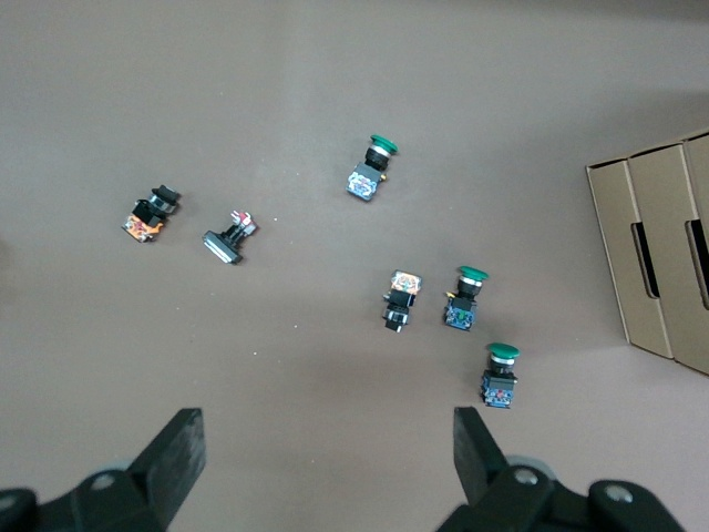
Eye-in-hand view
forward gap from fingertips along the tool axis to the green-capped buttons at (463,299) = 383 millimetres
